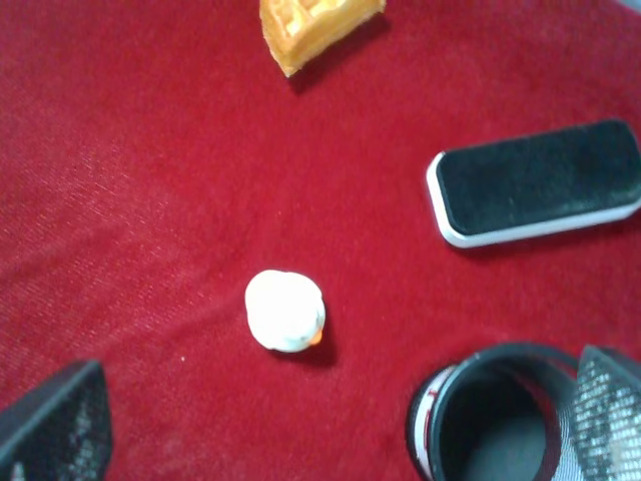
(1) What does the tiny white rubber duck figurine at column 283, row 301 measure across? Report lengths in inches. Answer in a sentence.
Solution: In reality, the tiny white rubber duck figurine at column 283, row 301 is 1.8 inches wide.
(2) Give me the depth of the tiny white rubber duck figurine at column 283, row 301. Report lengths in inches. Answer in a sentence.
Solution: The depth of the tiny white rubber duck figurine at column 283, row 301 is 13.6 inches.
